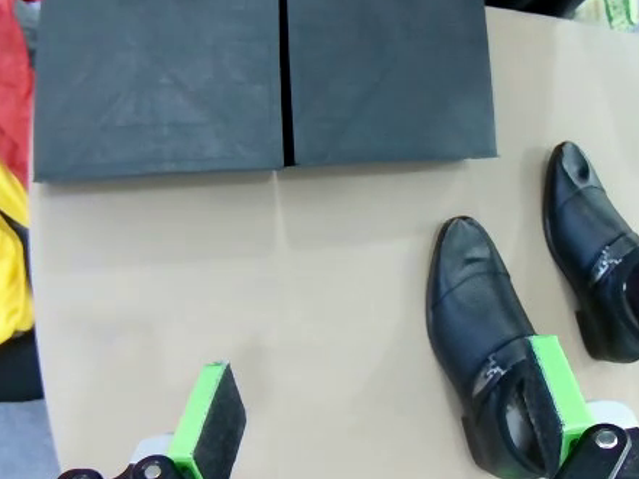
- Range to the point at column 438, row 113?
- 487 mm
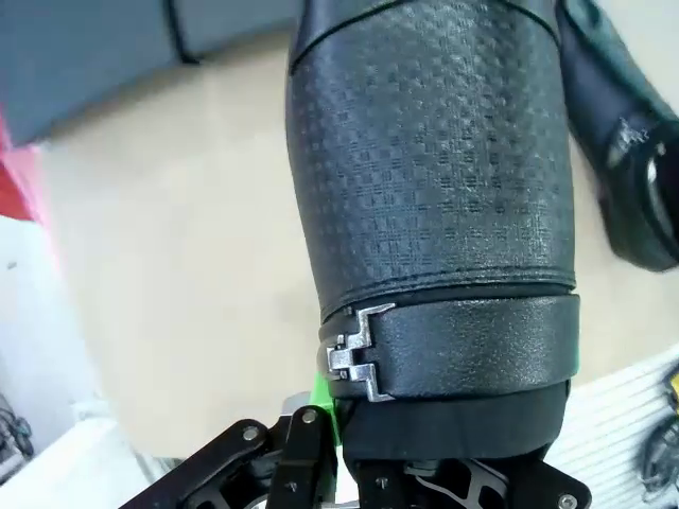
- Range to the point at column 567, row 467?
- 498 mm
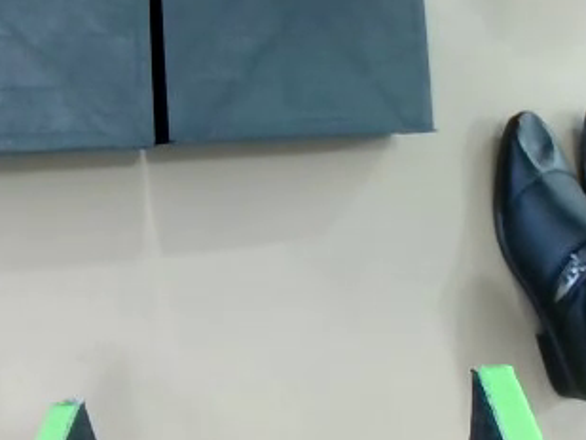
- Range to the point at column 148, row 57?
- 433 mm
